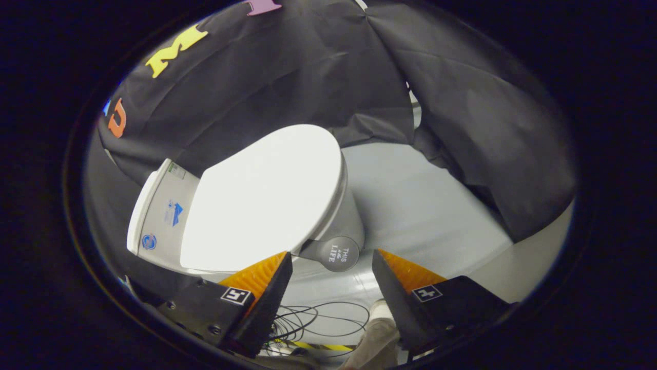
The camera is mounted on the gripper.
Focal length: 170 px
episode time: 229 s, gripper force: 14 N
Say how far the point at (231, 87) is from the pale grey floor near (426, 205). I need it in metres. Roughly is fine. 1.08
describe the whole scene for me A wide-angle wrist view looks down at a white toilet with its lid closed, standing on a pale grey floor. Black sheeting hangs around it, with a few colourful letters on it at the upper left. Two black and orange gripper fingers reach in from the bottom, with loose black cables and what looks like part of a person's leg and shoe between them.
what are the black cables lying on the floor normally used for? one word Wiring
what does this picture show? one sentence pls A fisheye view from a gripper facing a white toilet with a closed lid, surrounded by black sheeting.
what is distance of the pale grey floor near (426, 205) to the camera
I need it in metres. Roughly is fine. 0.52
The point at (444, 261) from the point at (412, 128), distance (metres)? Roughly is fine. 0.66
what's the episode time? The episode time is 229 s.
